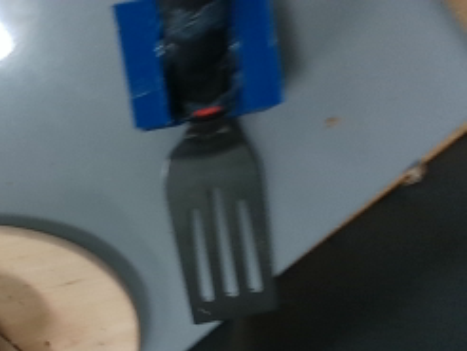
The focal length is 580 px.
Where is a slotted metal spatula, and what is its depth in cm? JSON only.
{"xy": [215, 183], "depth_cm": 24.9}
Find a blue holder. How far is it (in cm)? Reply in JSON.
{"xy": [257, 78], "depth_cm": 18.9}
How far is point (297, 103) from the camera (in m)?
0.241
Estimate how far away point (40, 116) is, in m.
0.237
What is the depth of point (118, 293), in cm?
25.2
